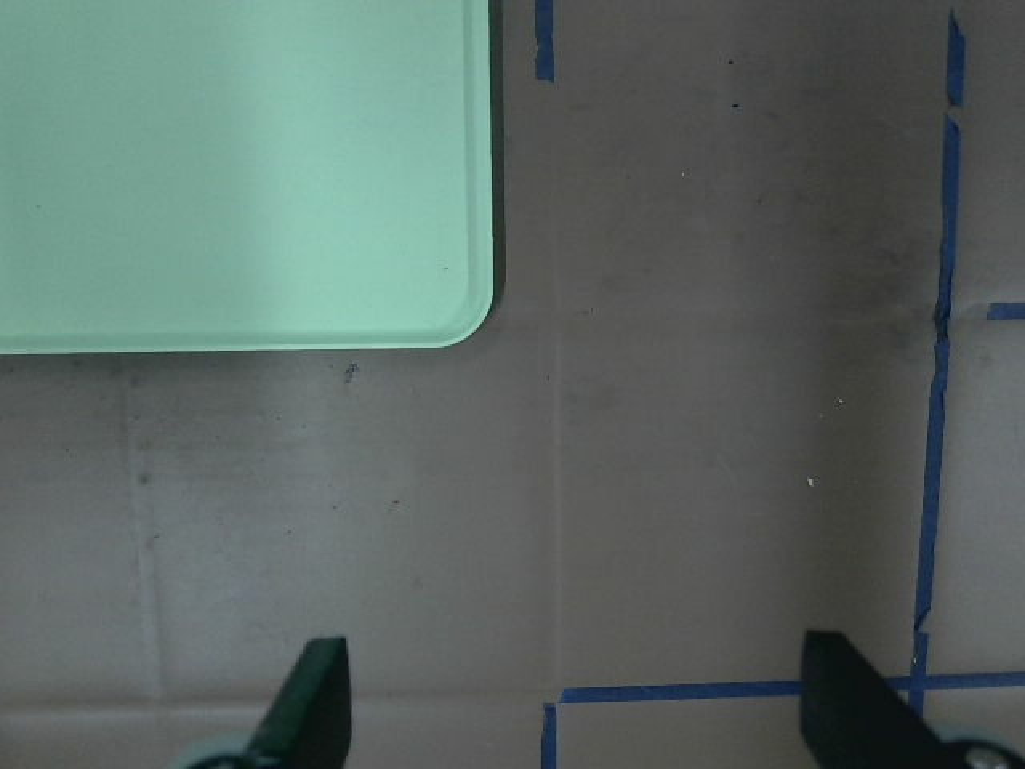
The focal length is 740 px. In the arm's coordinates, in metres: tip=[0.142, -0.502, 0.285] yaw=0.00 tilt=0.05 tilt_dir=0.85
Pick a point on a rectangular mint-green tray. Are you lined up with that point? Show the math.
Rectangular mint-green tray: pixel (241, 161)
Spot straight below the gripper: (522, 445)
Gap right in the image ≈ -0.153 m
Gap up in the image ≈ 0.168 m
Image right, in the arm's axes = (cos(yaw), sin(yaw)) = (cos(0.00), sin(0.00)) = (1.000, 0.000)
Image up, in the arm's axes = (-sin(yaw), cos(yaw)) = (0.000, 1.000)
Move = gap right × image right + gap up × image up = -0.153 × (1.000, 0.000) + 0.168 × (0.000, 1.000) = (-0.153, 0.168) m
Target = tip + move = (0.142, -0.502) + (-0.153, 0.168) = (-0.011, -0.334) m
Distance to move = √((-0.153)² + 0.168²) = 0.227 m
Lined up (within 0.02 m)? 0.227 ≥ 0.02, so no
